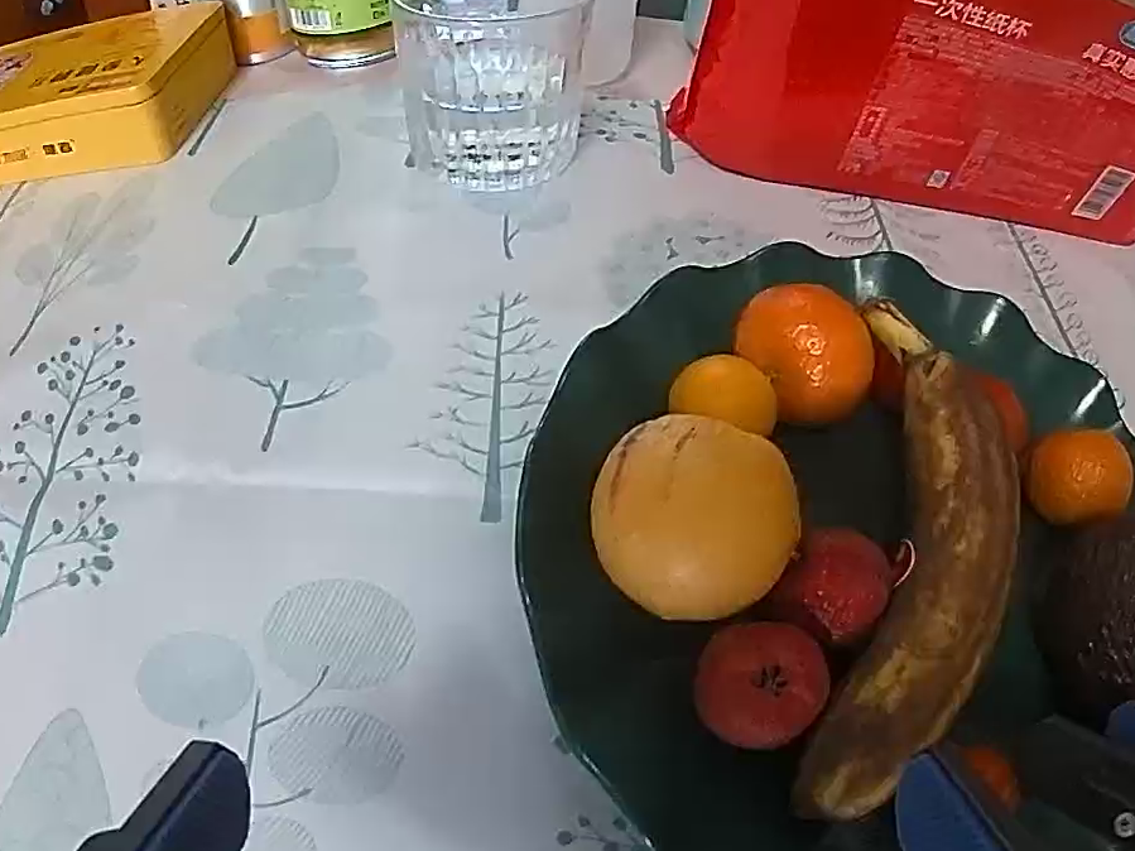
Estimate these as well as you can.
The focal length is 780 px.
<question>What's the 3D distance the dark avocado at pixel (1133,619) to the yellow box at pixel (109,94)? No need to be exact. Reply in plain English.</question>
<answer>The distance from the dark avocado at pixel (1133,619) to the yellow box at pixel (109,94) is 18 in.</answer>
<question>width of the yellow pear-like fruit at pixel (691,504)? No need to be exact. Reply in plain English.</question>
<answer>To fit around the yellow pear-like fruit at pixel (691,504), the fingers should spread 2 in.</answer>
<question>Range to the yellow pear-like fruit at pixel (691,504)? No need to be exact. Reply in plain English.</question>
<answer>The distance from the camera to the yellow pear-like fruit at pixel (691,504) comes out to 7 in.</answer>
<question>What's nearer the camera in this picture, the small red fruit at pixel (760,676) or the yellow box? Reply in plain English.</question>
<answer>Of the small red fruit at pixel (760,676) and the yellow box, the one in front from the camera's view is the small red fruit.</answer>
